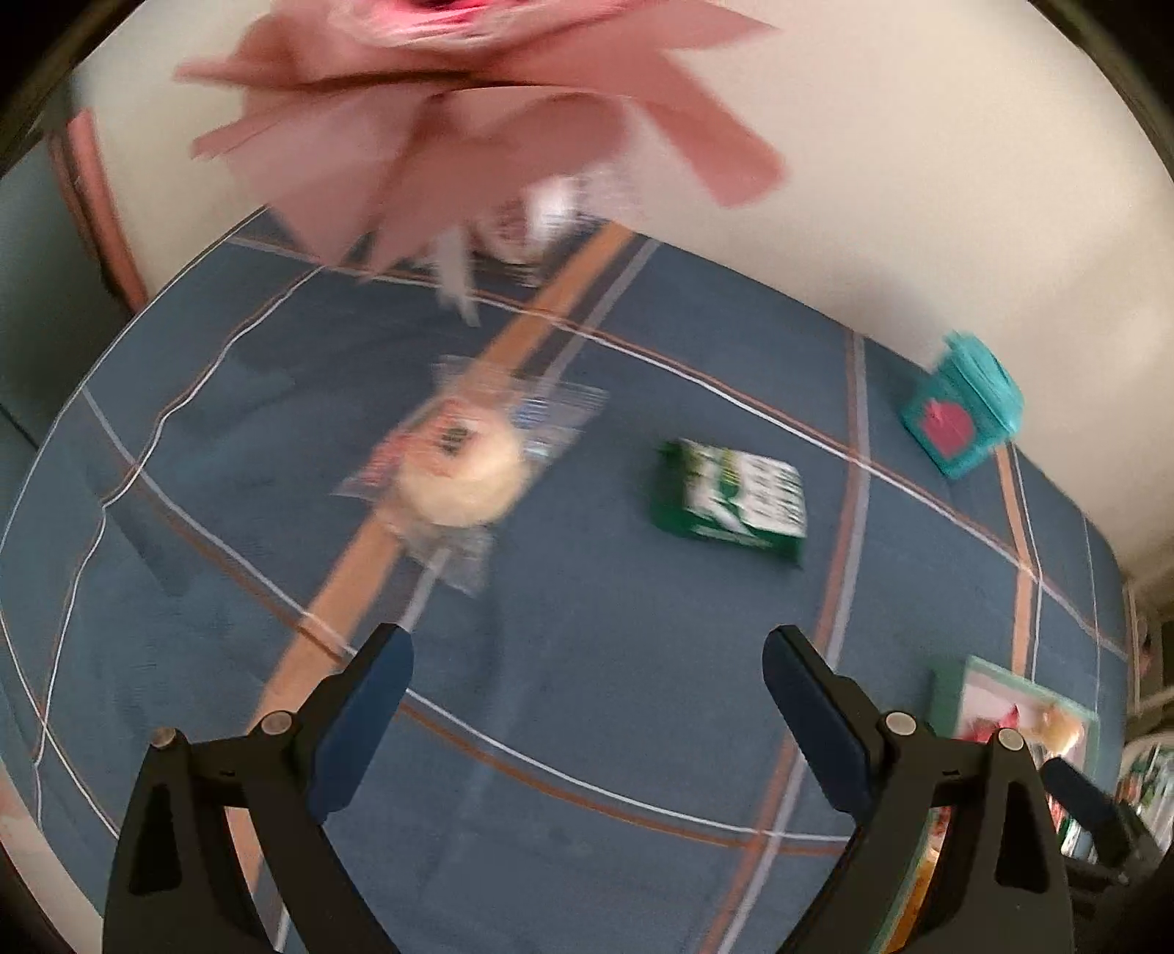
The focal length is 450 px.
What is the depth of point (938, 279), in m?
0.26
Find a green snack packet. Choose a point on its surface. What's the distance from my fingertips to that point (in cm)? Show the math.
Where the fingertips would meet: at (584, 622), depth: about 13.1 cm
Green snack packet: at (734, 500), depth: about 20.5 cm
Forward = object depth - fingertip depth = 20.5 - 13.1 = 7.4 cm
Right of the fingertips: about 7.1 cm
Down from the fingertips: about -3.7 cm
Distance = sqrt(forward^2 + right^2 + down^2) = sqrt(7.4^2 + 7.1^2 + (-3.7)^2) = 10.9 cm
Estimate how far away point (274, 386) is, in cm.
22.9
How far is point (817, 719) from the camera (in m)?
0.07
